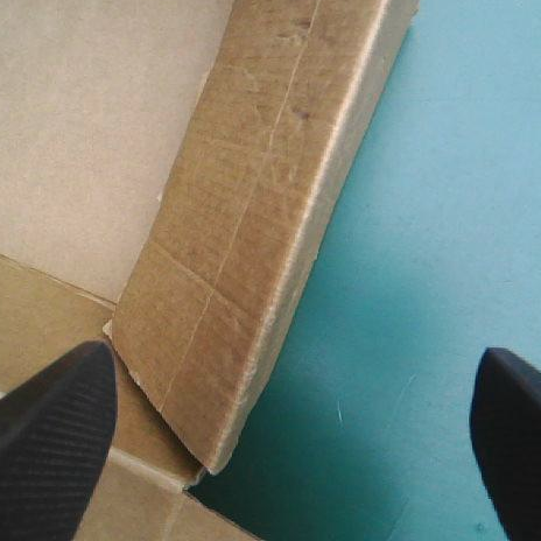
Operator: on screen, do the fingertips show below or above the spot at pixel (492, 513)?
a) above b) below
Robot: a
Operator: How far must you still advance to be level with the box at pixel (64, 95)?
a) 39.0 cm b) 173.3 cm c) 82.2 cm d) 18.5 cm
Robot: d
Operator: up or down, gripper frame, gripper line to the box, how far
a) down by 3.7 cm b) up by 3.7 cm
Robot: b
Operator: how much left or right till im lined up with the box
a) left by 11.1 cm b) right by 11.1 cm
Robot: a
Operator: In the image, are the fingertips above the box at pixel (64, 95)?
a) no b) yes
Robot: a
